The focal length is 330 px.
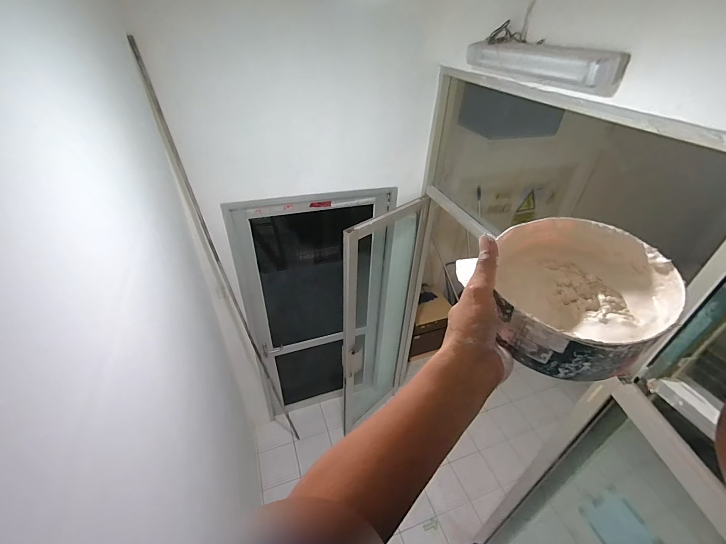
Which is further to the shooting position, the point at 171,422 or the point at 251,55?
the point at 251,55

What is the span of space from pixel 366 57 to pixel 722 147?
1.367m

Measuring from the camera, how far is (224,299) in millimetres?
1957

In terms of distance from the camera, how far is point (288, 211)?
1.890 m

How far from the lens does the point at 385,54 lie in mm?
1573

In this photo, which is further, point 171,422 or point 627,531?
point 627,531

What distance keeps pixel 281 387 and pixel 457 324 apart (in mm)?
2461

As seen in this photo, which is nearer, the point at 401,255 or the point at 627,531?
the point at 627,531

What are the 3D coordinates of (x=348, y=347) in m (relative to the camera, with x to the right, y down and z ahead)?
(-0.085, 0.474, 2.107)

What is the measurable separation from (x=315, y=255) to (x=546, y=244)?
1.839m

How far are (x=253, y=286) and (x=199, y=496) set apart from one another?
1132 mm

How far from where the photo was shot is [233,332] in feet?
7.054

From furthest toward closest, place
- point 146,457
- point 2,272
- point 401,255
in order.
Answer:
point 401,255
point 146,457
point 2,272

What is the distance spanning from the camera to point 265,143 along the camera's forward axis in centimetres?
166.4

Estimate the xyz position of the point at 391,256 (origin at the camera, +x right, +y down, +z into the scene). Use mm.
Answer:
(196, -104, 2234)

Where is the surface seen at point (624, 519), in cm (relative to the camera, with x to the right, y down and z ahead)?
(94.5, 89.3, 117.4)

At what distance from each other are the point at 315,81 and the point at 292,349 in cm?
174.5

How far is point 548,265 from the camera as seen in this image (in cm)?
40.2

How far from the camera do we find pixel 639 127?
895 mm

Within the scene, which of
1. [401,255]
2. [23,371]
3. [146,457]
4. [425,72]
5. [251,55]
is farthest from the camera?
[401,255]

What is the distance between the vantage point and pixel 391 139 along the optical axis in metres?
1.831

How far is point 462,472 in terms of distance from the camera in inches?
97.15

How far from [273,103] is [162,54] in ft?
1.522
